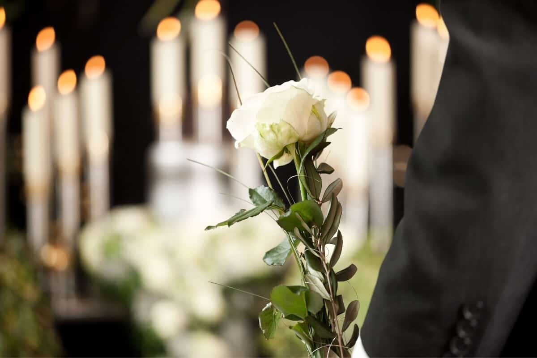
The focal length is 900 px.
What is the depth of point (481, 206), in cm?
67.3
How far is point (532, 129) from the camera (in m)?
0.660
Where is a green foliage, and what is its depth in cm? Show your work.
Location: (242, 215)
Endpoints: (206, 229), (273, 202)
Span in the image = √((273 - 206)² + (229 - 202)²) = 72 px
True span ≈ 6.0 cm
Depth = focal length × true span / span in the image = 900 × 6.0 / 72 = 75.0 cm
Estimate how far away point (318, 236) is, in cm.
75.5
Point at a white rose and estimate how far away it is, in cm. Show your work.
Location: (279, 119)
Endpoints: (233, 136), (323, 104)
Span in the image = √((323 - 233)² + (136 - 104)²) = 96 px
True span ≈ 8.0 cm
Depth = focal length × true span / span in the image = 900 × 8.0 / 96 = 75.0 cm
